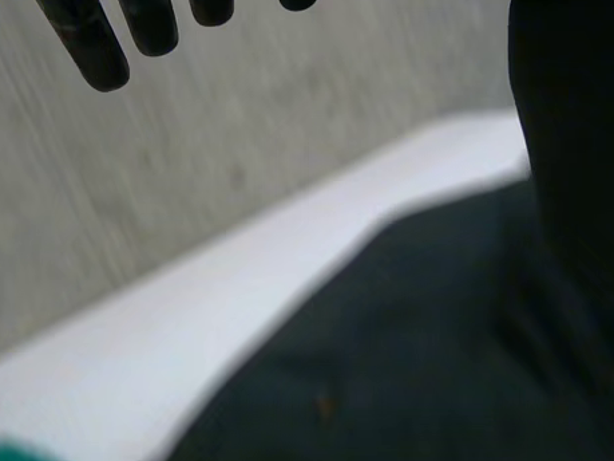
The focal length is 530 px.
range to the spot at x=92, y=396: 18.1 in
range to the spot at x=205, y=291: 23.4 in
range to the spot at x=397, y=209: 24.4 in
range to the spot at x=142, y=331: 21.8 in
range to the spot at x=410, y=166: 30.2 in
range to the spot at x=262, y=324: 18.5 in
